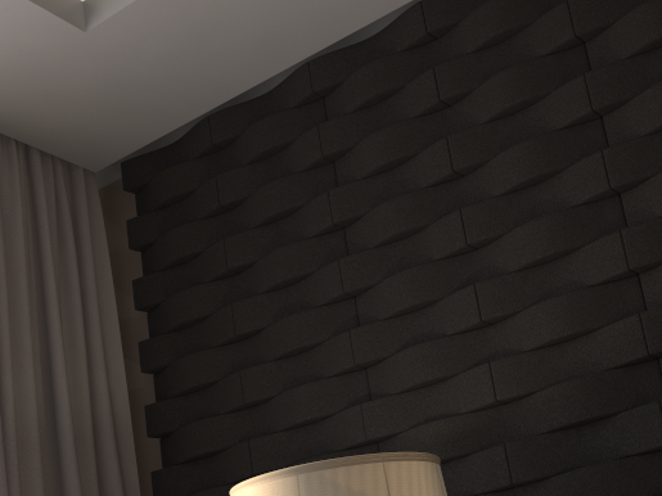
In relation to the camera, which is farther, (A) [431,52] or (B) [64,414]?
(B) [64,414]

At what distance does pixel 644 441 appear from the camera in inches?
94.0

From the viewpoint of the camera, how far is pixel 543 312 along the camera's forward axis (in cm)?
260

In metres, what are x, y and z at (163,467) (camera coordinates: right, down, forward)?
(-0.49, 0.65, 3.39)

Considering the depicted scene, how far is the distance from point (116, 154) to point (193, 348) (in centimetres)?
70

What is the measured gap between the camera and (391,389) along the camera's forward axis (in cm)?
287

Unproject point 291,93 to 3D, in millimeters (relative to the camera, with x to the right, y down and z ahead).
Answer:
(-109, -441, 3285)

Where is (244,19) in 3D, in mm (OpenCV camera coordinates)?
(-219, -593, 3020)

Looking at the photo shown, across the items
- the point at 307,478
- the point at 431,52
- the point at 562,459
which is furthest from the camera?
the point at 431,52

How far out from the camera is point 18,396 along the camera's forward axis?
3.18m

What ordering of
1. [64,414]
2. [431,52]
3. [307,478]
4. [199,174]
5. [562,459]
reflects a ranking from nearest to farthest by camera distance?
[307,478]
[562,459]
[431,52]
[64,414]
[199,174]

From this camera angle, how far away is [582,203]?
2616mm

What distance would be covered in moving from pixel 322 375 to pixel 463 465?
0.51 meters

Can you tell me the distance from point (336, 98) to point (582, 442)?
1230 mm

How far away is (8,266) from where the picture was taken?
10.9ft

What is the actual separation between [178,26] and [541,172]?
1.03 meters

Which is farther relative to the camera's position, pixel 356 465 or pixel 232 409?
pixel 232 409

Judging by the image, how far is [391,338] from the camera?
2902 mm

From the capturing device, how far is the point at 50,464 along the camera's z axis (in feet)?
10.6

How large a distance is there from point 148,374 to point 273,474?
150 cm

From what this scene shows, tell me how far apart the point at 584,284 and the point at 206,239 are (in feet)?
4.17

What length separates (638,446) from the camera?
7.87 feet
